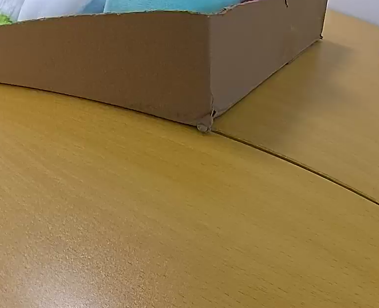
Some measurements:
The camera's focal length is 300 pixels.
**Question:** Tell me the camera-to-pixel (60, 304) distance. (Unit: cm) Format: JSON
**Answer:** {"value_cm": 11.3}

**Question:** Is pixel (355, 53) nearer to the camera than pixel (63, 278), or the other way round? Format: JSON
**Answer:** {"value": "pixel (63, 278)"}

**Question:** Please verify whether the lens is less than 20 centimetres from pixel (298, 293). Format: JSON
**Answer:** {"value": true}

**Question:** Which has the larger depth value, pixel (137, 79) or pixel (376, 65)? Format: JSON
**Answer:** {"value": "pixel (376, 65)"}

